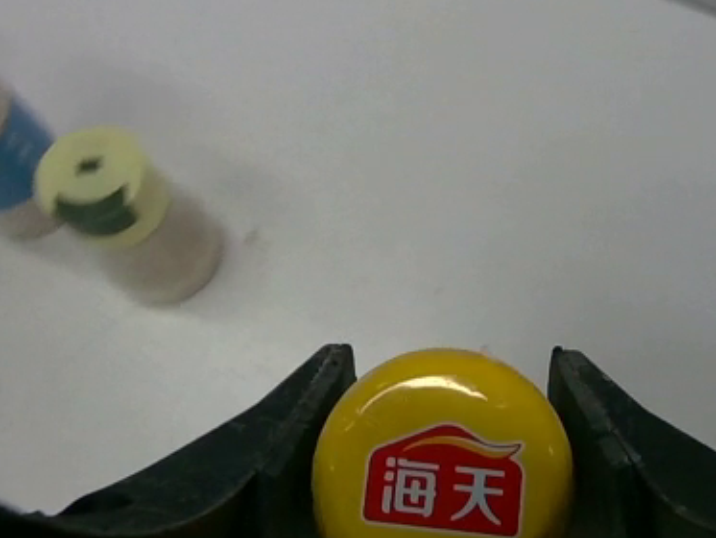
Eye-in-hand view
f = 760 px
In camera coordinates, the spot at pixel (697, 362) has a depth of 397 millimeters.
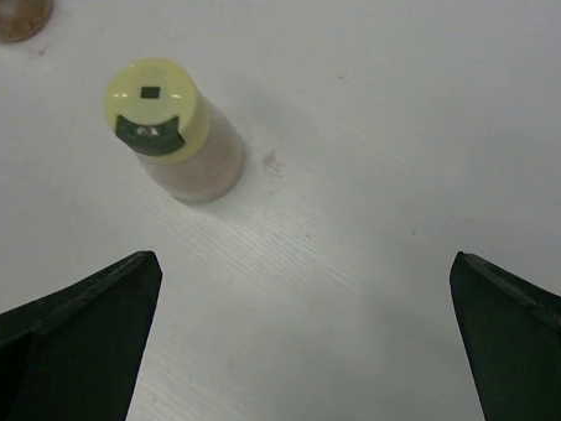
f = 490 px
In camera coordinates, the spot at pixel (239, 152) has a depth of 326 millimeters.
